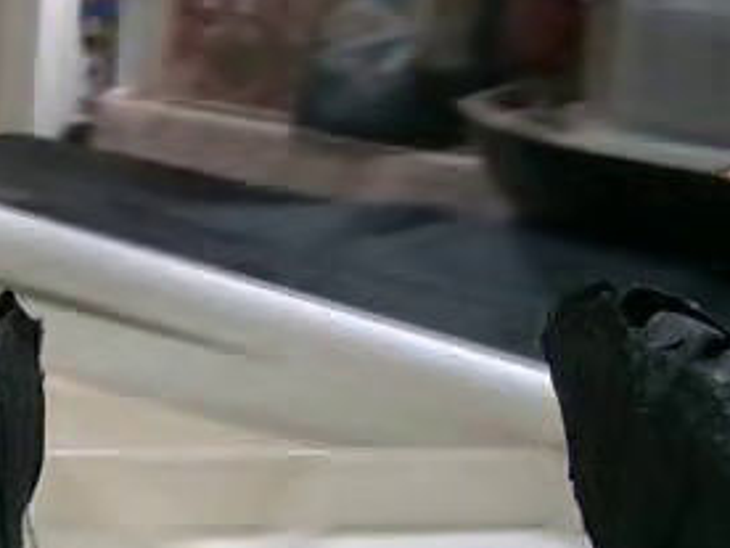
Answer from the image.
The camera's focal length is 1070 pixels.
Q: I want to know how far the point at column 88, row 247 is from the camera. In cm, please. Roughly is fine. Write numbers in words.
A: Forty-nine centimetres
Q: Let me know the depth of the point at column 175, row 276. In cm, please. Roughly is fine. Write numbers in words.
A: Forty-seven centimetres
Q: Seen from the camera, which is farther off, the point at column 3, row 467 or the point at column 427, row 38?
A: The point at column 427, row 38
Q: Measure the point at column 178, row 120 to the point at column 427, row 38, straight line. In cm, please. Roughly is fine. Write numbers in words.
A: Twenty-eight centimetres
